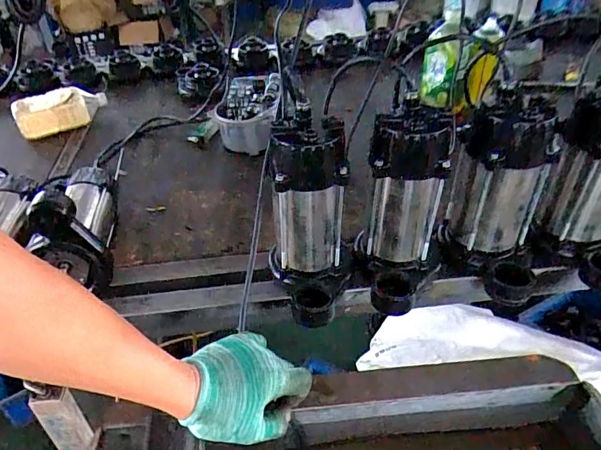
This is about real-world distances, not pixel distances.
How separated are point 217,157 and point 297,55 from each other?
0.579 metres

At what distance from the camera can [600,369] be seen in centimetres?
83.7

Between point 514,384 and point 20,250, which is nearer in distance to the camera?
point 20,250

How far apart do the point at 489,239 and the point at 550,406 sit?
0.711 feet

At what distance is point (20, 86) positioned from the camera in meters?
1.241

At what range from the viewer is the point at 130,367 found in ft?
1.249

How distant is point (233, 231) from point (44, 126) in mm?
591

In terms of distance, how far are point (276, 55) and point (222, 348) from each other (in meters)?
1.089

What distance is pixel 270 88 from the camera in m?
0.995

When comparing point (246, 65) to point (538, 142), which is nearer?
point (538, 142)

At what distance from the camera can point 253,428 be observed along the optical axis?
45.3 cm

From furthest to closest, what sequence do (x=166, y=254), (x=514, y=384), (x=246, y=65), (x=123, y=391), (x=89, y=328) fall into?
1. (x=246, y=65)
2. (x=166, y=254)
3. (x=514, y=384)
4. (x=123, y=391)
5. (x=89, y=328)

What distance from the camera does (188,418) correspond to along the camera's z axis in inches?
17.29

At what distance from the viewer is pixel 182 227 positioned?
30.50 inches

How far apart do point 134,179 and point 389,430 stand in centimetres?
65.5

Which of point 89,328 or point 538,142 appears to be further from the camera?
point 538,142

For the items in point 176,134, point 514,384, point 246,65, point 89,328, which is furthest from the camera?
point 246,65

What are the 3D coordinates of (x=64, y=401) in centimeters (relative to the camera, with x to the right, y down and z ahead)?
(-36.2, 27.0, 67.5)

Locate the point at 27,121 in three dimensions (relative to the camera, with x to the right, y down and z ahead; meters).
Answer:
(-0.618, -0.236, 0.991)

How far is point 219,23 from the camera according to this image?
132.0 cm

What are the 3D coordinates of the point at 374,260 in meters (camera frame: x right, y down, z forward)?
(0.102, 0.050, 0.651)

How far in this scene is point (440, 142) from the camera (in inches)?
21.37

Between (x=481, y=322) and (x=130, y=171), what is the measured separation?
3.012 feet
